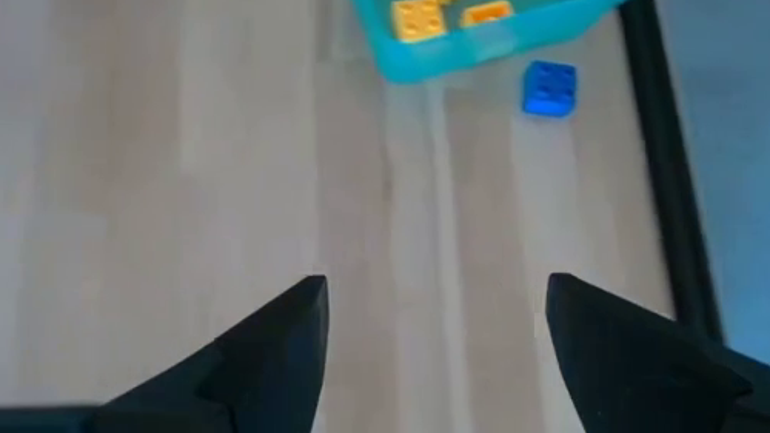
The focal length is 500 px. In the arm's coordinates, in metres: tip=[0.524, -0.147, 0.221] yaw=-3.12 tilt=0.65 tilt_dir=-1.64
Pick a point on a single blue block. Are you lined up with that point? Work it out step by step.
Single blue block: at (550, 88)
Going straight down, the gripper lands at: (375, 345)
Gap right in the image ~ 0.120 m
Gap up in the image ~ 0.175 m
Image right, in the arm's axes = (cos(yaw), sin(yaw)) = (cos(-3.12), sin(-3.12)) = (-1.000, -0.022)
Image up, in the arm's axes = (-sin(yaw), cos(yaw)) = (0.022, -1.000)
Move = gap right * image right + gap up * image up = 0.120 * (-1.000, -0.022) + 0.175 * (0.022, -1.000) = (-0.116, -0.178) m
New position = tip + move = (0.524, -0.147) + (-0.116, -0.178) = (0.408, -0.325) m
Length of the move = sqrt((-0.116)**2 + (-0.178)**2) = 0.212 m
Lined up (within 0.02 m)? 0.212 >= 0.02, so no
